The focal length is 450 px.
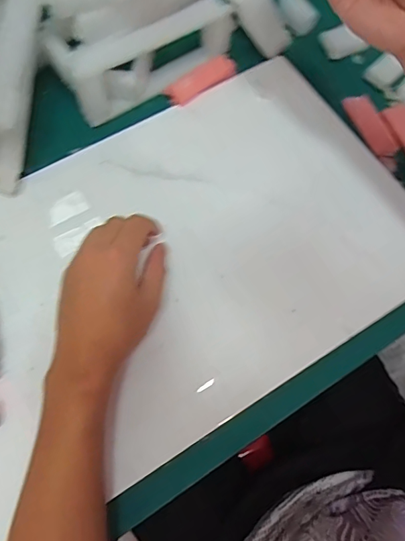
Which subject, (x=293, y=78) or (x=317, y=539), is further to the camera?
(x=293, y=78)

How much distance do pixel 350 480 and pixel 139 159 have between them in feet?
1.28

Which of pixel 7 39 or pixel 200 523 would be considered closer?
pixel 7 39

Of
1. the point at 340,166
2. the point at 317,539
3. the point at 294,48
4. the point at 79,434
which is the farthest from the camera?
the point at 294,48

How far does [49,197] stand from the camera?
43.7 cm

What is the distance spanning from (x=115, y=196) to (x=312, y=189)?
0.20 metres

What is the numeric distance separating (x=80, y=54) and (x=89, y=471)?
37.8 centimetres

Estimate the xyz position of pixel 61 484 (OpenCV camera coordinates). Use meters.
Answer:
(-0.093, 0.141, 0.292)

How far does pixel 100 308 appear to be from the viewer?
0.32 metres

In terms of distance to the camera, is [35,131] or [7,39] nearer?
[7,39]

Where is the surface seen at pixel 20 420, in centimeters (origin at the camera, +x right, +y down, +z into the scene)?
(-15.1, 12.5, 36.7)

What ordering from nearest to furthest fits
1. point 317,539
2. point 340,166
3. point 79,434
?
point 79,434
point 317,539
point 340,166

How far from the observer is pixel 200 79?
1.614 feet

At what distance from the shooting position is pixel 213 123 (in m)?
0.48

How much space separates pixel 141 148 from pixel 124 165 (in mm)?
26

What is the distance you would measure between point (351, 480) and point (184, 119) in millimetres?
410

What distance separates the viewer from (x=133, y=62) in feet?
1.53

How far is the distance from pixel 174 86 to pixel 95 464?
1.243 feet

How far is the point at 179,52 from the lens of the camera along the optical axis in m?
0.49

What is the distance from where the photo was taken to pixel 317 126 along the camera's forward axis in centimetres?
47.5

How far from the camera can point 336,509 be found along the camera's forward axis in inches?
16.17

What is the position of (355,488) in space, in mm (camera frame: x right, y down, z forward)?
(151, 215, 441)

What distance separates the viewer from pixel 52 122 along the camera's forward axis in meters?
0.48
